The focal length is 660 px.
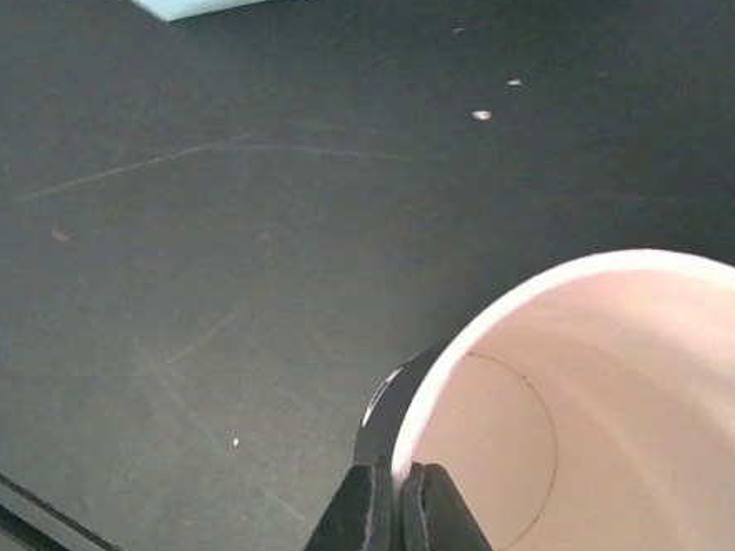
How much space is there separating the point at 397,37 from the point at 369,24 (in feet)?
0.045

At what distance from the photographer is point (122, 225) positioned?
0.285 metres

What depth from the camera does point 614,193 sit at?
0.239 m

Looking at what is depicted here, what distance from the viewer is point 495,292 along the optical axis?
246mm

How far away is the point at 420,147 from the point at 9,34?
0.206 m

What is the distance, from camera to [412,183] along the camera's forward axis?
257mm

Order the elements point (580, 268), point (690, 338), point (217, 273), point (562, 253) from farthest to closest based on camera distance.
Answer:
point (217, 273)
point (562, 253)
point (690, 338)
point (580, 268)

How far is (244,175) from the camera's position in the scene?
274 millimetres

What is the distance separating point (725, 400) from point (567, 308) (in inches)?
1.42

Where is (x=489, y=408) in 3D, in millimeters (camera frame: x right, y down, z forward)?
(37, 40, 196)

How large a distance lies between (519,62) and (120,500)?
0.793 feet

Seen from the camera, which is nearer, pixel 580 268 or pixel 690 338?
pixel 580 268

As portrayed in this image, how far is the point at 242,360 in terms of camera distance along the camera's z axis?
26.8 centimetres

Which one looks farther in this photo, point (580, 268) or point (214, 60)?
point (214, 60)

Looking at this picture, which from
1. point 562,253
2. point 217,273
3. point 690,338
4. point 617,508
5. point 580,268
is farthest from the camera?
point 217,273

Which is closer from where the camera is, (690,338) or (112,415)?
(690,338)

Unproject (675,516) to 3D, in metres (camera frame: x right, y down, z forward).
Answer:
(0.068, 0.053, 0.142)

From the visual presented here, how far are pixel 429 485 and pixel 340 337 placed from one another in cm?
17.7

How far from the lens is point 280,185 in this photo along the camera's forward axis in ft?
0.885

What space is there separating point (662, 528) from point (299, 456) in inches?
5.84

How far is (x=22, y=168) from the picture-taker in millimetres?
299

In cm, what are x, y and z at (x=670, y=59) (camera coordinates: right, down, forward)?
(11.3, -8.1, 23.8)

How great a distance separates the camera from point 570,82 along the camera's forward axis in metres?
0.246
